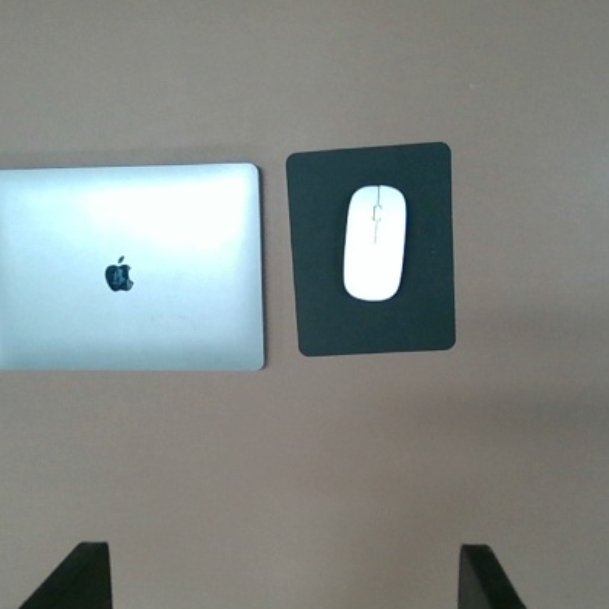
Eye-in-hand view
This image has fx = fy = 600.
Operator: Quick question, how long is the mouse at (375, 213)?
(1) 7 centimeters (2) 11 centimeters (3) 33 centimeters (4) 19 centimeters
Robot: (2) 11 centimeters
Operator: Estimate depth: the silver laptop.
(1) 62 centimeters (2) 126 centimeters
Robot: (1) 62 centimeters
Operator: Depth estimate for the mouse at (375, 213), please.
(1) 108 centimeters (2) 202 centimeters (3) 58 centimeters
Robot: (3) 58 centimeters
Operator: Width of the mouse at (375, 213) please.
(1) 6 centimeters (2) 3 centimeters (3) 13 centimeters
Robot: (1) 6 centimeters
